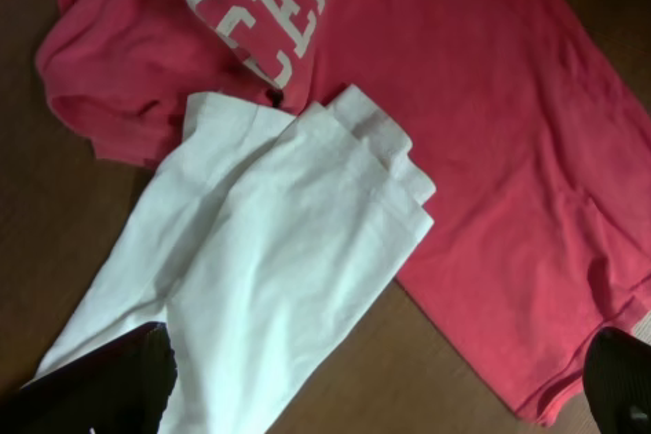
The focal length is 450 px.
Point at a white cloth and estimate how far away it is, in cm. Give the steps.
Location: (280, 222)
Edges: (141, 200), (355, 321)
Size in the image = sqrt((355 - 141)**2 + (321 - 200)**2) = 246 px
Actual size ~ 17.0 cm
Distance from the camera = focal length * actual size / size in the image = 450 * 17.0 / 246 = 31.1 cm
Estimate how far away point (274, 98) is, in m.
0.306
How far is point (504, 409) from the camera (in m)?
0.350
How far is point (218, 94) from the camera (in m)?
0.295
